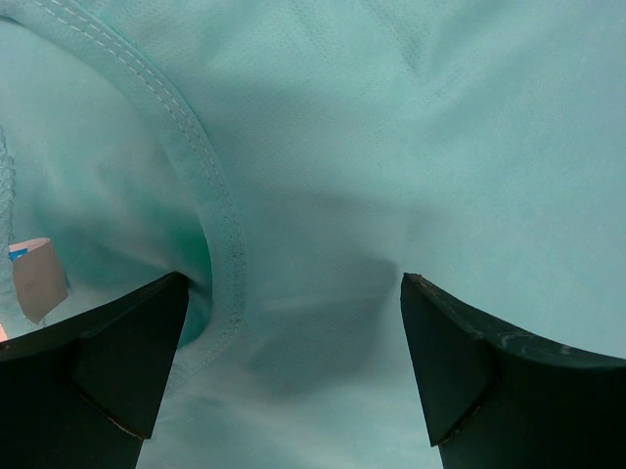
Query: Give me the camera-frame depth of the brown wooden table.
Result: No brown wooden table in this image
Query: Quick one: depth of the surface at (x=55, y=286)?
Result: About 5.1 inches
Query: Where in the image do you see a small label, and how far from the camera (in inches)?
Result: (x=35, y=278), 4.9 inches
